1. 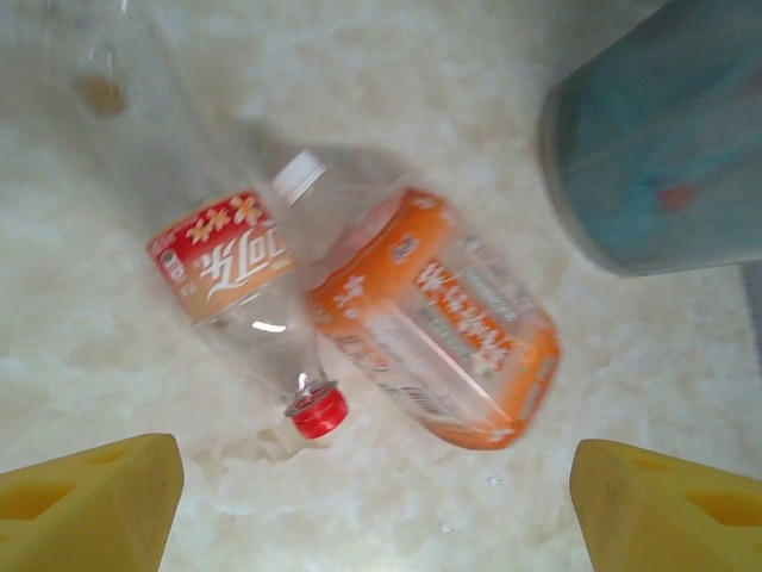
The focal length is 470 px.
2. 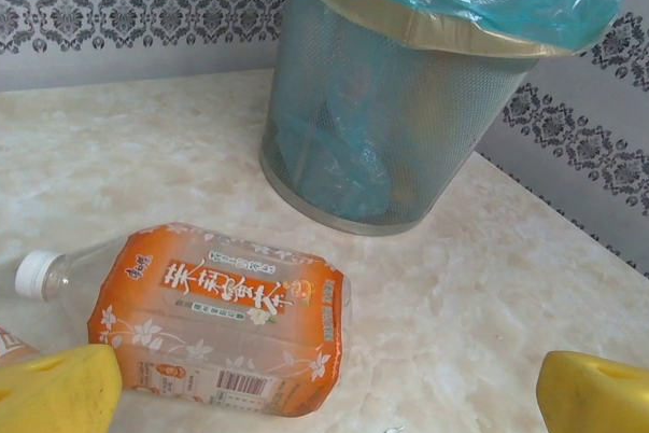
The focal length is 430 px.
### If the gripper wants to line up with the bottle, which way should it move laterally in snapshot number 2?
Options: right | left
left

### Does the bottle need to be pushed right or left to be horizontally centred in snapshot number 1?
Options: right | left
right

